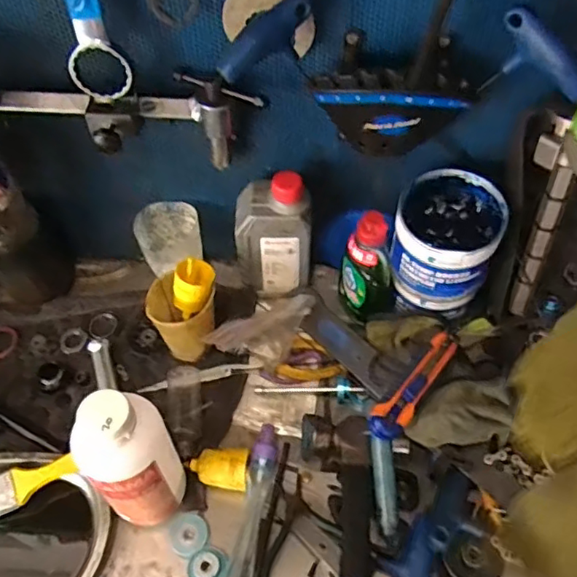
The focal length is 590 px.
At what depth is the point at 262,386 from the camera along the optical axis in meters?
0.650

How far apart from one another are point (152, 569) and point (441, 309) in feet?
1.265

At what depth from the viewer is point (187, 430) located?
615mm

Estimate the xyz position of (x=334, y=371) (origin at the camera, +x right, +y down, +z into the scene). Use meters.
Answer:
(0.050, 0.091, 0.647)

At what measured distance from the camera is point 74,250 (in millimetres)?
722

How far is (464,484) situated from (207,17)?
48.1 centimetres

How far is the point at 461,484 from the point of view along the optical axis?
0.561 m

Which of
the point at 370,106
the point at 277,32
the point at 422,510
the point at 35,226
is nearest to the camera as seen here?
the point at 277,32

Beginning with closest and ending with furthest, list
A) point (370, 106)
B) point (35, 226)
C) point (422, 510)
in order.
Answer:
point (370, 106), point (422, 510), point (35, 226)

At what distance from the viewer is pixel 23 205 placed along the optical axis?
24.22 inches

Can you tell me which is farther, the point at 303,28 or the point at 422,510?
the point at 422,510

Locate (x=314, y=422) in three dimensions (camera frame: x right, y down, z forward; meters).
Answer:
(0.026, 0.135, 0.590)

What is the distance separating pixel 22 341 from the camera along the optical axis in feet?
2.255

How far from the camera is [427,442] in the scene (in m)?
0.558

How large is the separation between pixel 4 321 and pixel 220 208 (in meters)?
0.290

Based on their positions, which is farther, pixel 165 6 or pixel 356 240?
pixel 356 240

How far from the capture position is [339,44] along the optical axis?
0.502 meters

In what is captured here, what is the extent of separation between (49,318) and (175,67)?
1.112 ft

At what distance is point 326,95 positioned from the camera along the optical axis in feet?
1.647

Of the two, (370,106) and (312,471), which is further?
(312,471)

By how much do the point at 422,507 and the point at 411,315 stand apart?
0.659ft

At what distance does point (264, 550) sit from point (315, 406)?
0.530ft

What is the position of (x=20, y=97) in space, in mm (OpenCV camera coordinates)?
(-247, -176, 540)
